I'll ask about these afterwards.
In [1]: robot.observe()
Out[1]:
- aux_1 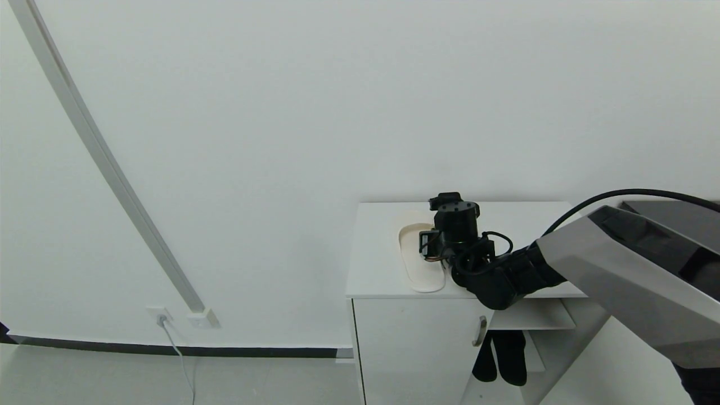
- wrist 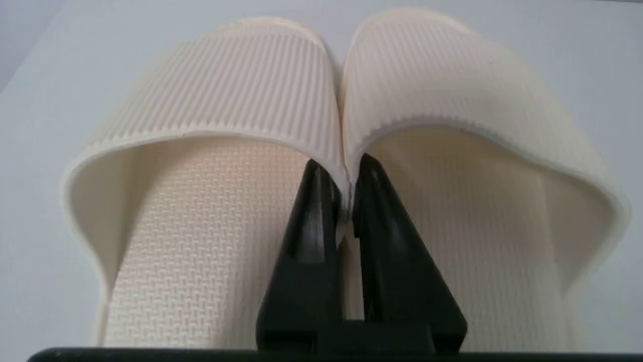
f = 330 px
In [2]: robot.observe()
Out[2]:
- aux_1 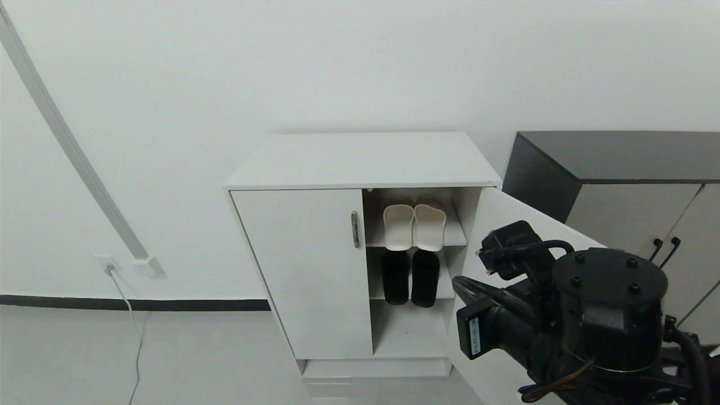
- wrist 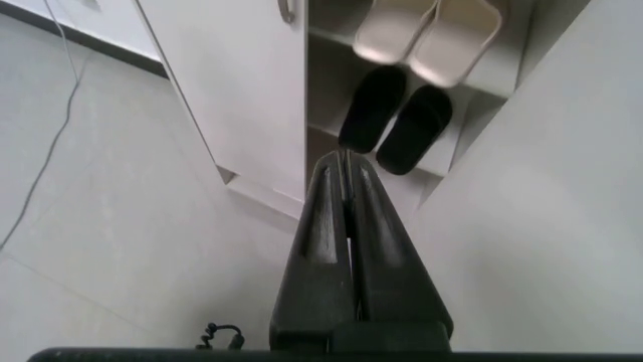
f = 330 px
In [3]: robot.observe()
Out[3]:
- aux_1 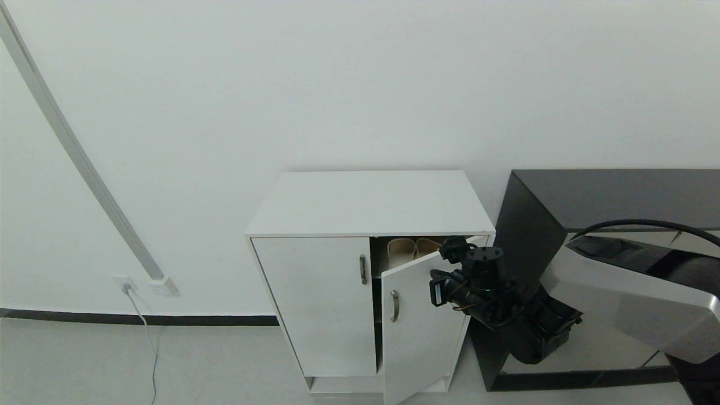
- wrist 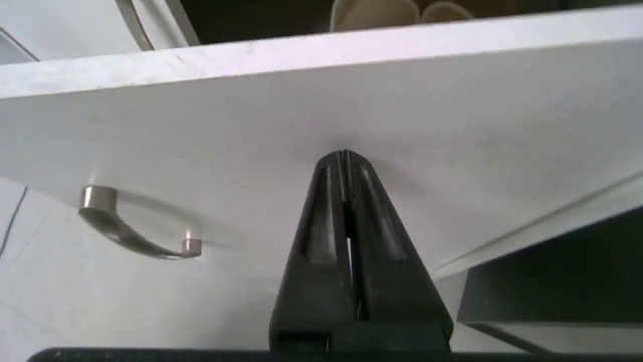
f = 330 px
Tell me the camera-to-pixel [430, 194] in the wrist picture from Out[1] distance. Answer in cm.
About 14.6 cm.
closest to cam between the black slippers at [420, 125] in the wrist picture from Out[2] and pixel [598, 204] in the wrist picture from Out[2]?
Pixel [598, 204] in the wrist picture from Out[2] is in front.
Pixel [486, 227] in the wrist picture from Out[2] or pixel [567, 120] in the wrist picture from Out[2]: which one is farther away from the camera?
That would be pixel [486, 227] in the wrist picture from Out[2].
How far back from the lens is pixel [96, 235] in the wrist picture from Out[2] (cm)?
Its depth is about 101.3 cm.
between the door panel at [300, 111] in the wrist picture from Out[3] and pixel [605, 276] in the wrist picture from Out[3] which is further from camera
Pixel [605, 276] in the wrist picture from Out[3] is further away.
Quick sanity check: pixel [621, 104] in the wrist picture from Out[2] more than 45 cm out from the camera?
No.
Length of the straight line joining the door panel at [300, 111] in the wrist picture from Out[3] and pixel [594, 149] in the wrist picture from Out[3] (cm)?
Around 12.4 cm.
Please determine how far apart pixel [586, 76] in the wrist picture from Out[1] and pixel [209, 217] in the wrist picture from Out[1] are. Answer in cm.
About 22.2 cm.
